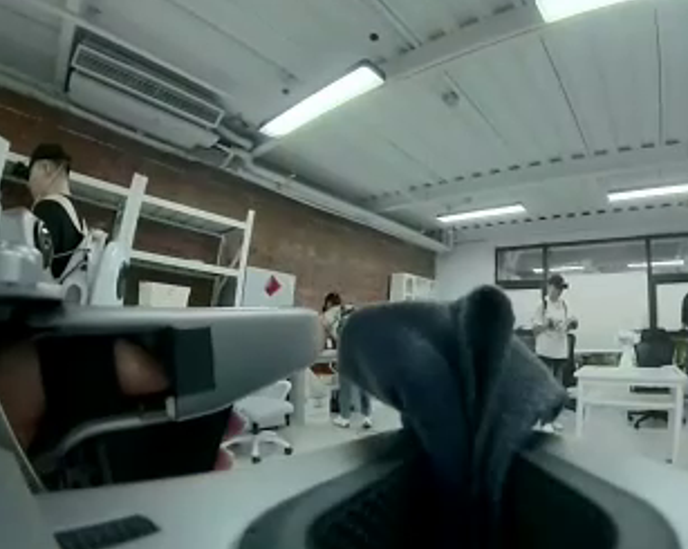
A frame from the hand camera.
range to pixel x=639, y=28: 1174 mm
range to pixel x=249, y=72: 2539 mm
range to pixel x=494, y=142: 2861 mm
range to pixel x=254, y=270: 3224 mm
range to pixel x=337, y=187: 4730 mm
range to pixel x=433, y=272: 5888 mm
